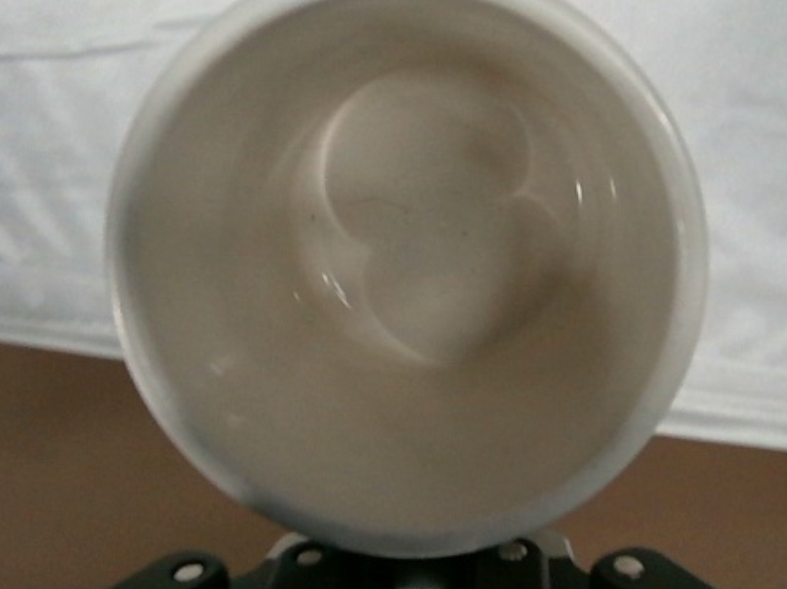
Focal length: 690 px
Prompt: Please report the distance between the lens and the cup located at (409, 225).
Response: It's 0.171 metres away.

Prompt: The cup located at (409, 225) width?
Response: Looks like 0.101 metres.

